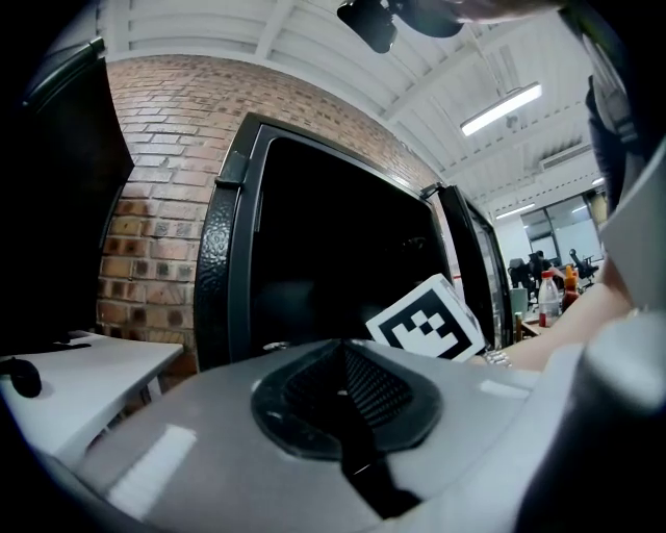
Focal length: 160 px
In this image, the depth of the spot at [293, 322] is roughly 41 cm.
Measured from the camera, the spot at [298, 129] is 15 cm away.
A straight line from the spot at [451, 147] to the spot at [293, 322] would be 311 cm long.
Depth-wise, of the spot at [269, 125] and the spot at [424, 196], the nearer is the spot at [269, 125].
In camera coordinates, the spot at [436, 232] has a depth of 29 cm.
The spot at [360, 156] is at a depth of 20 cm.
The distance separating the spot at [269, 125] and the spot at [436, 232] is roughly 33 cm.
